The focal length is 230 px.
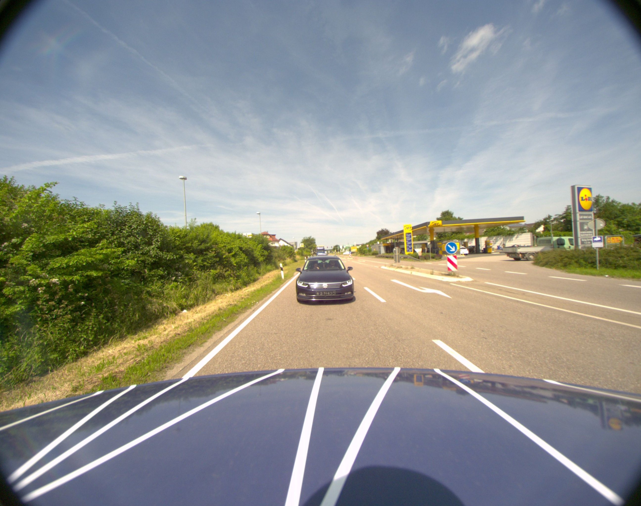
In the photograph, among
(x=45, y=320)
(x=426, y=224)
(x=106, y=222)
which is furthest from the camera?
(x=426, y=224)

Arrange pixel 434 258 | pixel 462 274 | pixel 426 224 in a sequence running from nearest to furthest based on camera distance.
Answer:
1. pixel 462 274
2. pixel 434 258
3. pixel 426 224

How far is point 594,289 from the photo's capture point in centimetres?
836

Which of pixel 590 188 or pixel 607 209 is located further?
pixel 607 209

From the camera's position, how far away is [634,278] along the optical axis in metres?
9.83

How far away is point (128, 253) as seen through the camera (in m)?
7.93

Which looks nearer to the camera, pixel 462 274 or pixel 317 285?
pixel 317 285

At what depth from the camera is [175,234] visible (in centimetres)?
1070

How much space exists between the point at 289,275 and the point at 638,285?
17.1 meters

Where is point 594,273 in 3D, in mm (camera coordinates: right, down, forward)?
(14688, 966, 12124)

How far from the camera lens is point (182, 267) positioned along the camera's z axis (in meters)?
9.93

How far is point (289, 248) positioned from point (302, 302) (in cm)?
3631

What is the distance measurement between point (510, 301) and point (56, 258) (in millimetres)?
11969

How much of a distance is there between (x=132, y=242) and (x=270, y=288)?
5589mm

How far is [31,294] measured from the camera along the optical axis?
14.8ft

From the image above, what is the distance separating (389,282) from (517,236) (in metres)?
53.8

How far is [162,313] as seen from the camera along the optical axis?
7.17 metres

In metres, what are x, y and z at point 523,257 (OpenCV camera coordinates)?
(19.50, 0.23, 21.80)

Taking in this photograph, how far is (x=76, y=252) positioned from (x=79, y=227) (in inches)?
27.4

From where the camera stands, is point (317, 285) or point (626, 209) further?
point (626, 209)

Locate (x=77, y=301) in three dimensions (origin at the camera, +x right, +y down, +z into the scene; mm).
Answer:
(-5351, 1007, 4923)

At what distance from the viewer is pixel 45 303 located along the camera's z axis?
14.8ft

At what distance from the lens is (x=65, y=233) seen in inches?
226
